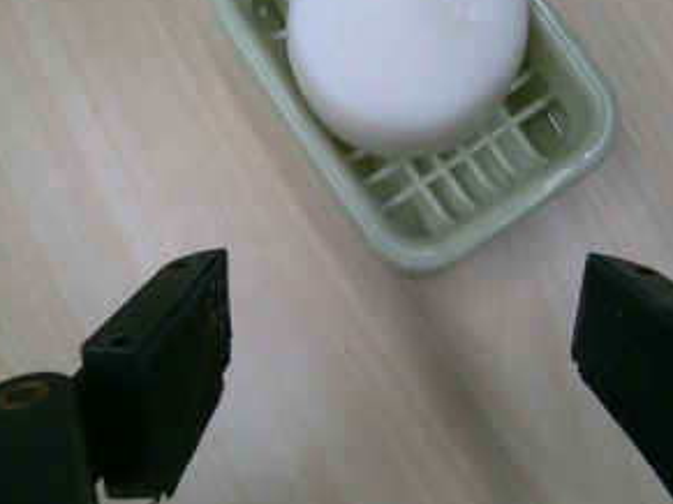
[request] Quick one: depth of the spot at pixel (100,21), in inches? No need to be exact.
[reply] It's about 8 in away.
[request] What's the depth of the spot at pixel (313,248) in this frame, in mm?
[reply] The depth is 182 mm.
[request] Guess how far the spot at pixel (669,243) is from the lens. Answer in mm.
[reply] It's about 169 mm away.
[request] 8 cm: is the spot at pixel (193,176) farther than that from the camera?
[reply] Yes.
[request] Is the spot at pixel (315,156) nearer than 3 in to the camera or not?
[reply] No.
